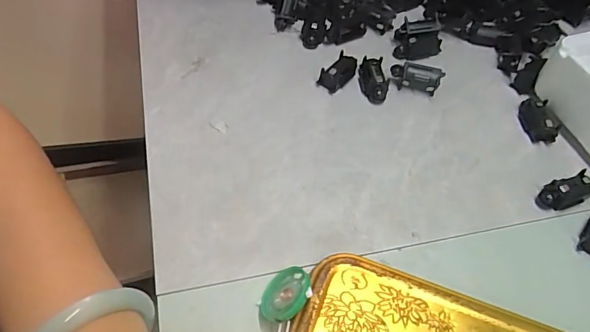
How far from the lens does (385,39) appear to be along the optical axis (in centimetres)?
35.7

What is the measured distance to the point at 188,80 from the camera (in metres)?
0.315

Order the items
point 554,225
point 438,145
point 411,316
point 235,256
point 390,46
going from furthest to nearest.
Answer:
point 390,46, point 438,145, point 554,225, point 235,256, point 411,316

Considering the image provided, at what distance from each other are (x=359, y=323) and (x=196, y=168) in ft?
0.420

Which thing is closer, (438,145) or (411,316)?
(411,316)

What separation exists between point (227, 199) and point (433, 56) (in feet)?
0.647

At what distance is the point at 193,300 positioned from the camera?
0.227 m

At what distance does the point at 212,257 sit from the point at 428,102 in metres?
0.184

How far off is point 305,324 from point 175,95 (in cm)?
17.5

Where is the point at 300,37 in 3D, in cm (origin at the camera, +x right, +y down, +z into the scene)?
(0.4, -9.8, 34.8)

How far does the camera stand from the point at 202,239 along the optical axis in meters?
0.246

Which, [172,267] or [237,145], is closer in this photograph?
[172,267]

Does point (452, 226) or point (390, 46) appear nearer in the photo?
point (452, 226)

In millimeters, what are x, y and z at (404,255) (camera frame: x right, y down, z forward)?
(60, 49, 250)

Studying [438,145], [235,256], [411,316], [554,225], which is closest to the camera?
[411,316]

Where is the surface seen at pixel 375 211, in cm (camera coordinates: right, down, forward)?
(4.7, 2.7, 26.4)

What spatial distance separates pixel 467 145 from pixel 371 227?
9.8 centimetres

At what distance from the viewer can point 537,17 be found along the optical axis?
36.4 centimetres

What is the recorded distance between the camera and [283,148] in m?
0.286

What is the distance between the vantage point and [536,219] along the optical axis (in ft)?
0.891

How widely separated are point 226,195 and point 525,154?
0.199 metres

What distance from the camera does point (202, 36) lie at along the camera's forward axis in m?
0.346

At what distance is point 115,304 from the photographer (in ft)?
0.622
